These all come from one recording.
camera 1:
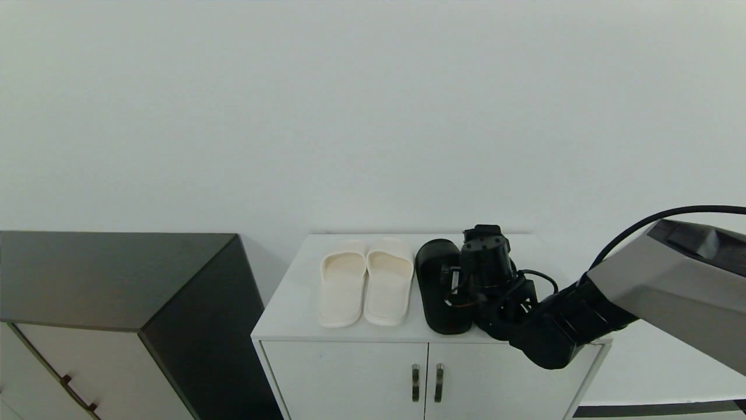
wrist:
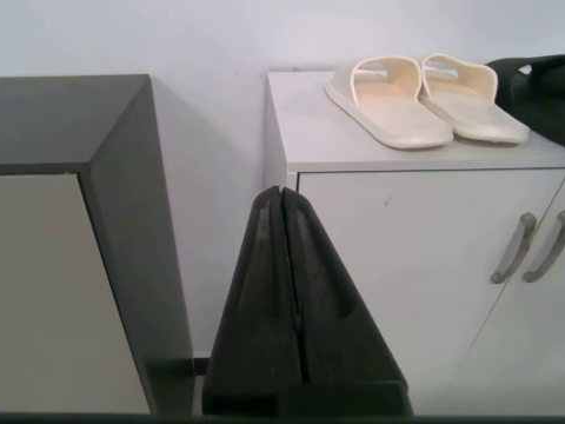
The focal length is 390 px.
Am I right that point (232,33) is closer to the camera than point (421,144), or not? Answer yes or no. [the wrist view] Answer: no
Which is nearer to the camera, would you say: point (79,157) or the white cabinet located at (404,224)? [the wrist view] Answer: point (79,157)
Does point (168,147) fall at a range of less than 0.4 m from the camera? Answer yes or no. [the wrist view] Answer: no
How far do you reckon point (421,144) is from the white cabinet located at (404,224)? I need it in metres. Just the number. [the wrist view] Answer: 0.092
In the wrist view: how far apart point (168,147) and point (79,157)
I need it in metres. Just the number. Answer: 0.346
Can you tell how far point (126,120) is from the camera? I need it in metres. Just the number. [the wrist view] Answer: 0.471
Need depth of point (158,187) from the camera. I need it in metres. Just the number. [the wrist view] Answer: 0.665
